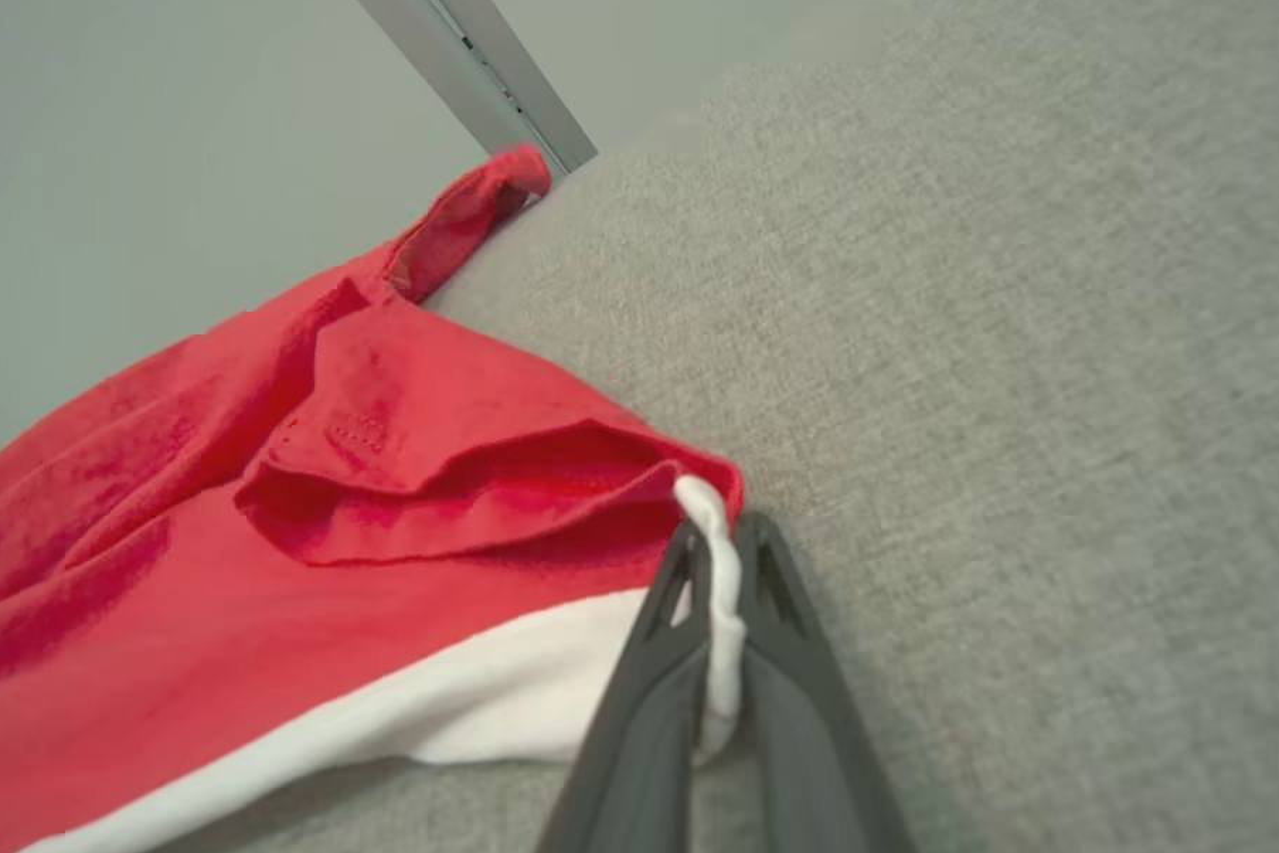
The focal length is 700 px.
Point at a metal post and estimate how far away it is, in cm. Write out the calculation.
Position in the image: (461, 63)
Edge pixels: (433, 89), (509, 25)
Apparent size = √((509 − 433)² + (89 − 25)²) = 99 px
Real size ≈ 7.0 cm
Depth = focal length × real size / apparent size = 700 × 7.0 / 99 = 49.5 cm
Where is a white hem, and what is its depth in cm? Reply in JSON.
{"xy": [713, 594], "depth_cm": 8.5}
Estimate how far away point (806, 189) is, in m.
0.155
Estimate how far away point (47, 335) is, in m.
0.592
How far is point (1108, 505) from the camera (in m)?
0.087
